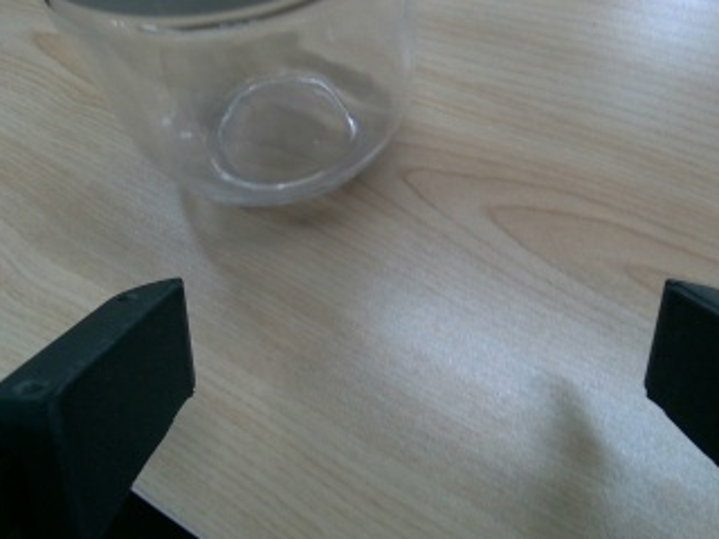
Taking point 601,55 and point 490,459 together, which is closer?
point 490,459

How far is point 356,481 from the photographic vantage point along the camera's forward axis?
4.42 inches

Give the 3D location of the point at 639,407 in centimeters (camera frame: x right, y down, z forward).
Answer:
(6.8, 3.4, 11.6)

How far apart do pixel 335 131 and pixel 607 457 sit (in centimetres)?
11.8

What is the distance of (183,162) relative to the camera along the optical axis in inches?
6.03

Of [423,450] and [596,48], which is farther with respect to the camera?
[596,48]

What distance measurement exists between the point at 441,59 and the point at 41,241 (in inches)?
5.62

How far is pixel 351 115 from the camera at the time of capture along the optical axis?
0.520 ft

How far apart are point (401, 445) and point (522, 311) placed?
47 millimetres

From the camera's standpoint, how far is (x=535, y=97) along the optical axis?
161 millimetres

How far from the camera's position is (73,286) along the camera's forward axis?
0.457 feet

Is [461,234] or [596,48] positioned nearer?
[461,234]

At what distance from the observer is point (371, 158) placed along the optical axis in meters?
0.151

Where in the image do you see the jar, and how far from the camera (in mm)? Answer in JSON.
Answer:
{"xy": [248, 102], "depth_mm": 164}

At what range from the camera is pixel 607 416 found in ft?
0.379

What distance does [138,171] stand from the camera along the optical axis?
157 mm

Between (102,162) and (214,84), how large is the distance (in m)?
0.045

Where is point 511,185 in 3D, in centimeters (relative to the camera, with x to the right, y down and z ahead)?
(4.6, -2.5, 14.6)
